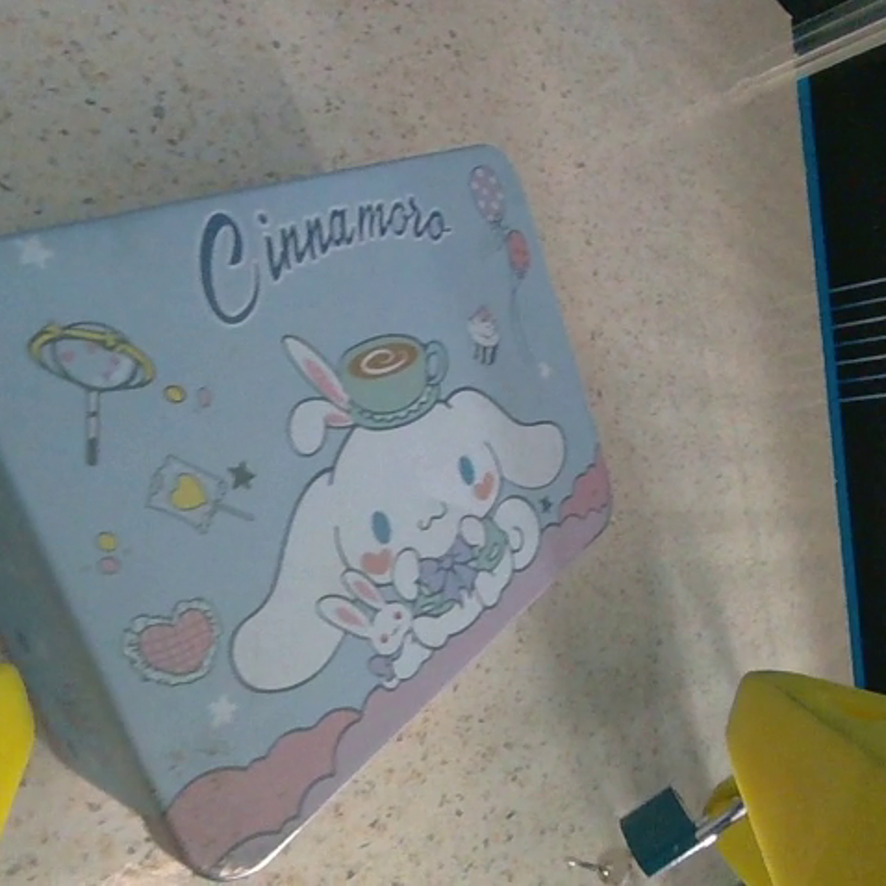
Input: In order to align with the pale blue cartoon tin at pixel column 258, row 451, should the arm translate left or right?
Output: left
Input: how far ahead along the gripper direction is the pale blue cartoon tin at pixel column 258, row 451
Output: approx. 0.066m
